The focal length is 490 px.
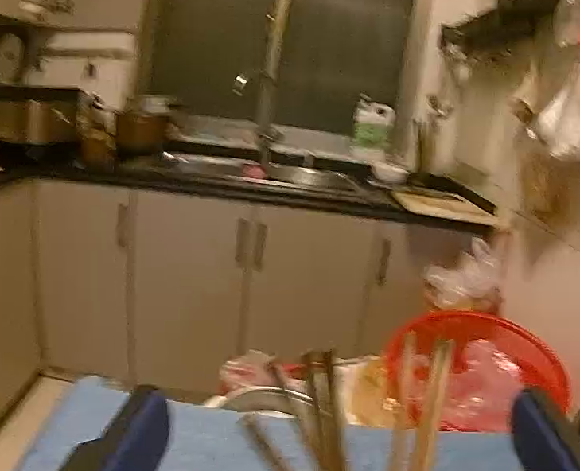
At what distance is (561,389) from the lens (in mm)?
725

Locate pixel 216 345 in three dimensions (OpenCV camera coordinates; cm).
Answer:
(-23.9, 35.1, 153.6)

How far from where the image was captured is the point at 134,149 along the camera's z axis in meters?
1.703

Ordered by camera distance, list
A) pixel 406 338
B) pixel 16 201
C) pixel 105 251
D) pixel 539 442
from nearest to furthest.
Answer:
pixel 539 442 → pixel 406 338 → pixel 16 201 → pixel 105 251

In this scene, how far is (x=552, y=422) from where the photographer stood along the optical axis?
0.306 ft

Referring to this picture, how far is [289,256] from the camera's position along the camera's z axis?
1440 mm

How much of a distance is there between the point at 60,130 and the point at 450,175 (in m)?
1.406

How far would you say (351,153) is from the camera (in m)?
1.920

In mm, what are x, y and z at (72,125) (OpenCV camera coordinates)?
(-699, -353, 1430)

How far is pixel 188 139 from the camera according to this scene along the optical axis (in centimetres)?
189.8

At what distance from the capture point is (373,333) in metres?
1.497

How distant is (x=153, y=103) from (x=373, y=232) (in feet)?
3.097

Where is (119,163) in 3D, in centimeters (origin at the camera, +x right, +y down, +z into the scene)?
(-55.5, -23.5, 151.3)

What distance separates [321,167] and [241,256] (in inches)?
23.10

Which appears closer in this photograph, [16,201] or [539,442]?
[539,442]

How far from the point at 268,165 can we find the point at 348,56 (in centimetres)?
61.2

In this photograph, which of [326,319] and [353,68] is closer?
[326,319]

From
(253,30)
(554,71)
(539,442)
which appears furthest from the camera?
(253,30)

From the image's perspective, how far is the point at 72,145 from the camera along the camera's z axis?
1494mm

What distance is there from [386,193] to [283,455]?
1.171 metres

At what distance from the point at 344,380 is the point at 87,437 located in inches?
20.85

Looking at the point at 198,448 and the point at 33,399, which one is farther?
the point at 33,399

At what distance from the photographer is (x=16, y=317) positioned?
1372 mm
